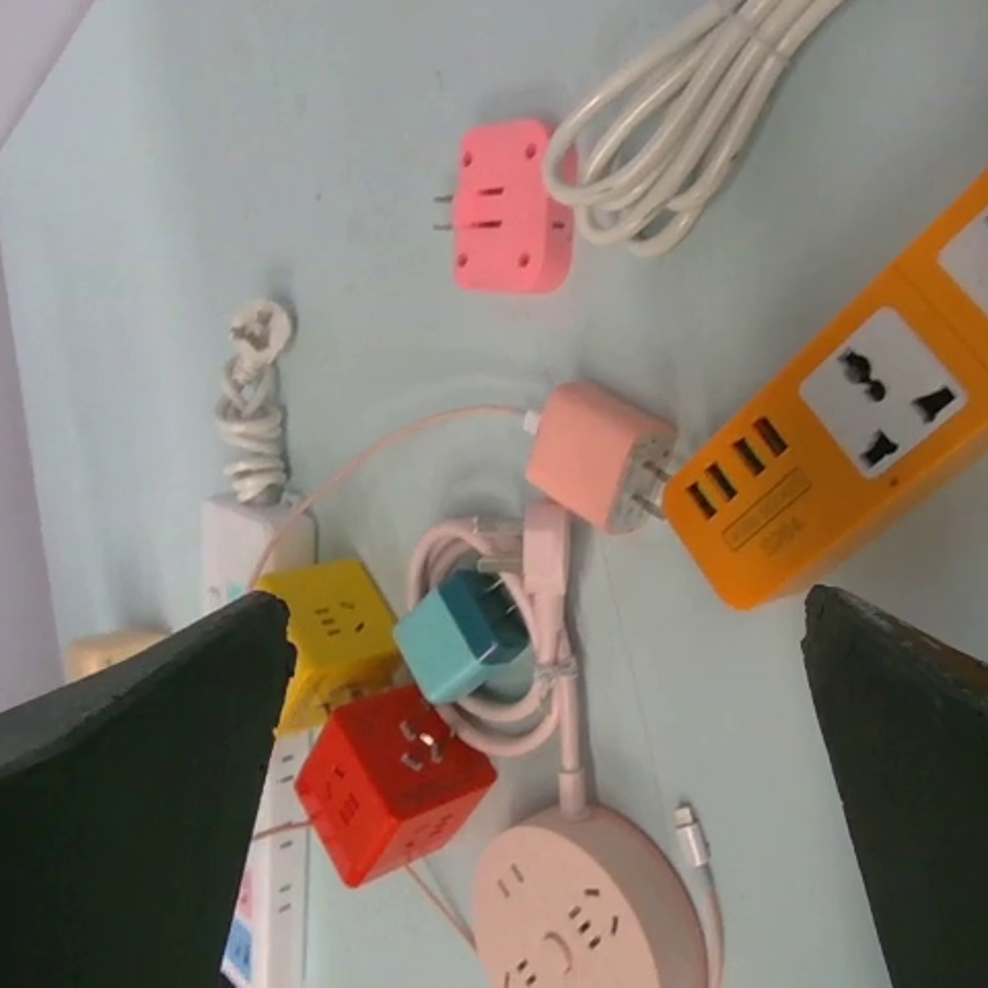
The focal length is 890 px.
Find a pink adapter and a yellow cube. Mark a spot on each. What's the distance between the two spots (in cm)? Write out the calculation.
Pink adapter: at (507, 217), depth: about 34.4 cm
Yellow cube: at (338, 622), depth: about 42.1 cm
Difference across the image: about 18.8 cm
Depth difference = 42.1 - 34.4 = 7.7 cm
Straight-line distance = sqrt(difference across the image^2 + depth difference^2) = sqrt(18.8^2 + 7.7^2) = 20.3 cm
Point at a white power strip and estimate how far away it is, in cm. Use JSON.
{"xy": [266, 937], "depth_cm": 52.8}
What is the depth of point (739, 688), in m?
0.309
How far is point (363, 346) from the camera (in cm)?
44.3
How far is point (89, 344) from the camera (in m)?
0.692
